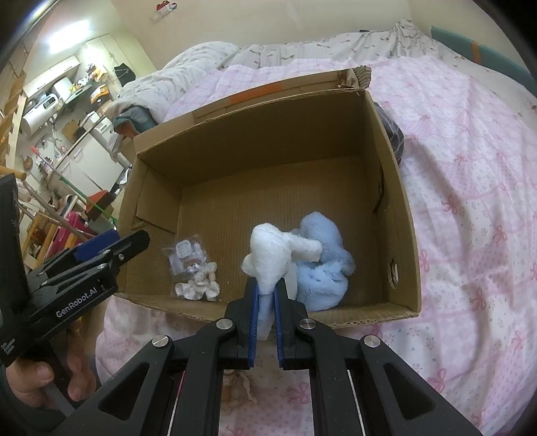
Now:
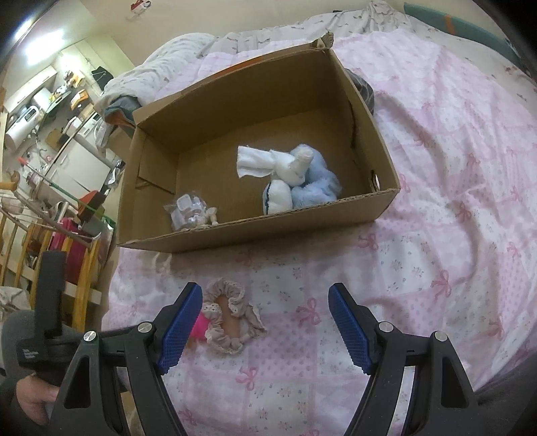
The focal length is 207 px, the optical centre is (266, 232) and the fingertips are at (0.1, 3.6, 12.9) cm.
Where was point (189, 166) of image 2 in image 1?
[192, 205]
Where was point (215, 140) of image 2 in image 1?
[224, 179]
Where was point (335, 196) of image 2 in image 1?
[346, 280]
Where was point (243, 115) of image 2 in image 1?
[256, 158]
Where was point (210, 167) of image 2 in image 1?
[215, 210]
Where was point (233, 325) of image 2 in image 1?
[224, 390]
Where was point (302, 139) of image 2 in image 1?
[319, 196]
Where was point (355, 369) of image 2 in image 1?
out of view
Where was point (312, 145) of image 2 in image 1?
[328, 214]
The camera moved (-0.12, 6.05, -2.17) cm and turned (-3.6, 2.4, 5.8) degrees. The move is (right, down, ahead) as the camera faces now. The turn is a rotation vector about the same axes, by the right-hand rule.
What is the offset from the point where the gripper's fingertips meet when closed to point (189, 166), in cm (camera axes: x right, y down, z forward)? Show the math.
Match in image 1: (192, 205)
Lens distortion: too large to triangulate
Depth ~ 31.4 cm
Right of the camera ~ -12.9 cm
Down from the camera ~ -10.9 cm
Offset = (right, down, depth) - fingertips = (-12.9, -10.9, 31.4) - (0.1, 3.6, 12.9) = (-13.0, -14.5, 18.5) cm
Between the fingers? no
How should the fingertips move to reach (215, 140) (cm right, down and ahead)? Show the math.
Match in image 1: (224, 179)
Lens distortion: too large to triangulate
Depth ~ 30.5 cm
Right of the camera ~ -8.3 cm
Down from the camera ~ -14.9 cm
Offset = (right, down, depth) - fingertips = (-8.3, -14.9, 30.5) - (0.1, 3.6, 12.9) = (-8.4, -18.5, 17.6) cm
Between the fingers? no
